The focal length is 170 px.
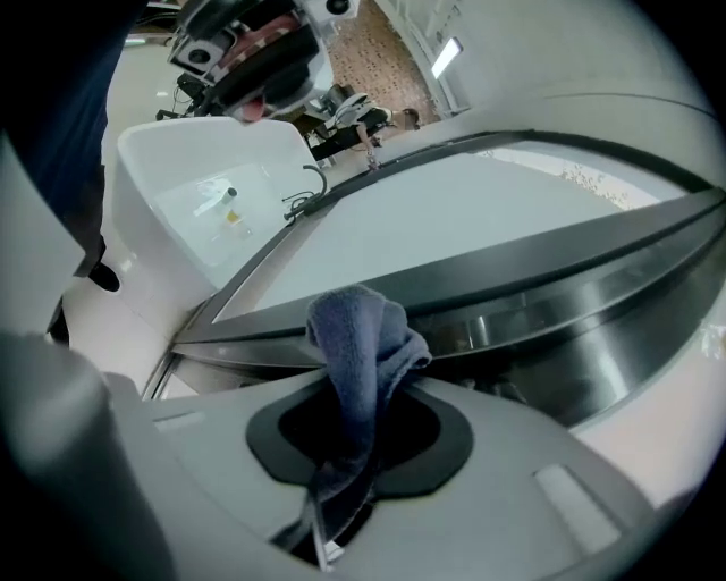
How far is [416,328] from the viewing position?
16.0 cm

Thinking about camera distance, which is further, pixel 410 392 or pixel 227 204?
pixel 227 204

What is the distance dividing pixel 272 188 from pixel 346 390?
1.525 m

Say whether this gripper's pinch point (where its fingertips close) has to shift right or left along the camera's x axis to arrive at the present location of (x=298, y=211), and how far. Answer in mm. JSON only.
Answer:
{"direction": "left", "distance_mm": 363}

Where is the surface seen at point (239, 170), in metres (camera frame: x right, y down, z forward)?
(-0.899, -0.838, 0.959)

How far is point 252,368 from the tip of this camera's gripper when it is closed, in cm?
22.5

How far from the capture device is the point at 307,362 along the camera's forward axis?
181 mm

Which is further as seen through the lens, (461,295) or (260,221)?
(260,221)

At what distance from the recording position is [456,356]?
5.08 inches

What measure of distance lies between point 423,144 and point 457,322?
9.075 ft

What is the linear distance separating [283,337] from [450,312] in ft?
0.734

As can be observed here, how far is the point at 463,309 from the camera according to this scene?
0.491 feet

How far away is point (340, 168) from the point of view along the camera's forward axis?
2.339 metres

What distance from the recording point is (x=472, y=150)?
1175 millimetres

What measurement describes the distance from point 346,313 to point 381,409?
57 millimetres

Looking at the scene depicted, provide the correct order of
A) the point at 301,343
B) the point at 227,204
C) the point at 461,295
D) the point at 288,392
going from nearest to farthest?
the point at 288,392 → the point at 461,295 → the point at 301,343 → the point at 227,204

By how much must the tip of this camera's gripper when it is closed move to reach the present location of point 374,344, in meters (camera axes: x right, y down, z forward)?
(0.013, -0.024, -0.025)

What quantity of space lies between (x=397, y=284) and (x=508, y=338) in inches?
4.98

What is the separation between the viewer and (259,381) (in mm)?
248

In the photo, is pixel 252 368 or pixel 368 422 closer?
pixel 368 422

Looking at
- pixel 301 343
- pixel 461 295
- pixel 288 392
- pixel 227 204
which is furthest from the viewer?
pixel 227 204

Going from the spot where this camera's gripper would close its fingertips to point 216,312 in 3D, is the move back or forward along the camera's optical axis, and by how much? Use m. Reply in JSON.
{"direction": "forward", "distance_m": 0.389}

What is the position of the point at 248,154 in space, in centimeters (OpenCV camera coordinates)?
(-88.2, -101.2, 99.4)

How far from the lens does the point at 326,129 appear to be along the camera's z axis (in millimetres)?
2243

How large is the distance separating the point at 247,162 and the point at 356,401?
5.294 ft

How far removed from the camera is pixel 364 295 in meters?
0.086

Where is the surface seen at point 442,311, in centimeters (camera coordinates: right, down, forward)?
(7.9, 2.6, 15.8)
